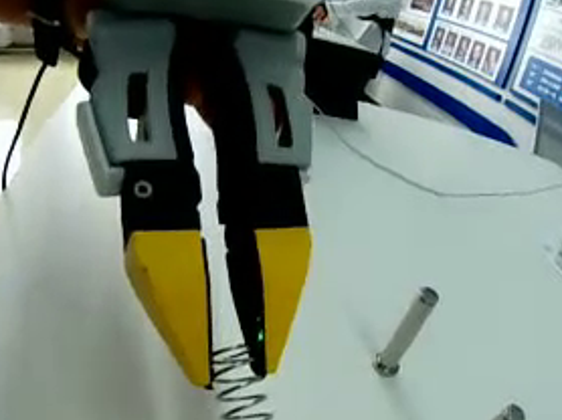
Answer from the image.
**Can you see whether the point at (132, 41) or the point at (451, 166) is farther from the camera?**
Comparing the point at (132, 41) with the point at (451, 166), the object at greater depth is the point at (451, 166).

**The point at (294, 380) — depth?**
The range from the camera to the point at (294, 380) is 20.8 cm.

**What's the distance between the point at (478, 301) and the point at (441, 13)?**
A straight line from the point at (478, 301) to the point at (441, 13) would be 368.1 cm long.

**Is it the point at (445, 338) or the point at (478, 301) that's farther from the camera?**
Of the point at (445, 338) and the point at (478, 301), the one with the larger depth is the point at (478, 301).

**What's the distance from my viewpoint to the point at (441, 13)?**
The depth at the point at (441, 13) is 326.8 cm.

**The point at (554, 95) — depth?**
From the viewpoint of this photo, the point at (554, 95) is 218.1 cm away.

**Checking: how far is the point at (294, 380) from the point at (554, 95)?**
The segment joining the point at (294, 380) and the point at (554, 95) has a length of 272.3 cm.

